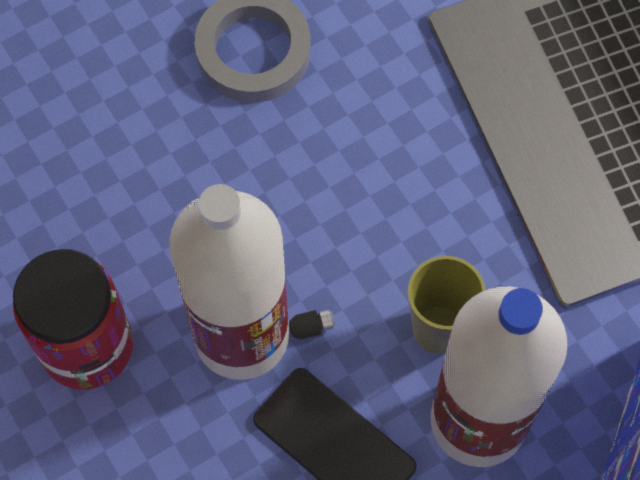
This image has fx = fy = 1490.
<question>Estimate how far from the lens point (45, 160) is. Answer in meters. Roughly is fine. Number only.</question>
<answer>1.4</answer>
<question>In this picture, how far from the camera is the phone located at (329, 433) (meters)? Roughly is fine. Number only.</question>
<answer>1.3</answer>
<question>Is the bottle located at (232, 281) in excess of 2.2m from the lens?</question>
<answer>no</answer>
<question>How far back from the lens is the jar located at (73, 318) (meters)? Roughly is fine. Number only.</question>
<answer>1.2</answer>
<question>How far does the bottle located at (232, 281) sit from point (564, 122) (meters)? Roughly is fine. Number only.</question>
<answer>0.5</answer>
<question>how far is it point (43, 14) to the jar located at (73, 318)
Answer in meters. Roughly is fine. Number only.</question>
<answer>0.4</answer>
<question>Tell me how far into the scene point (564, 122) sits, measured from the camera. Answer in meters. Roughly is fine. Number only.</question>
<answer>1.4</answer>
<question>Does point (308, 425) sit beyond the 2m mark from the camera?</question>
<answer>no</answer>
